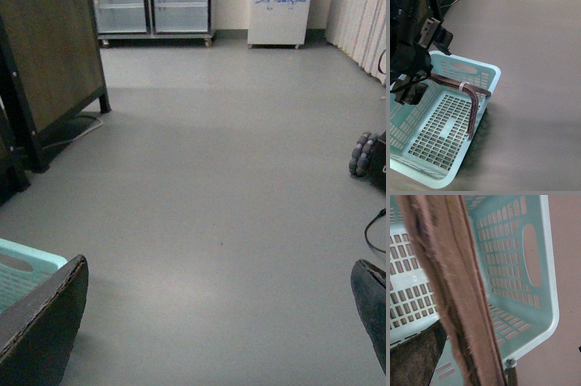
Operator: The handle located at [449, 270]: nearer than 36 mm to the end effector's fingertips? Yes or no?
Robot: No
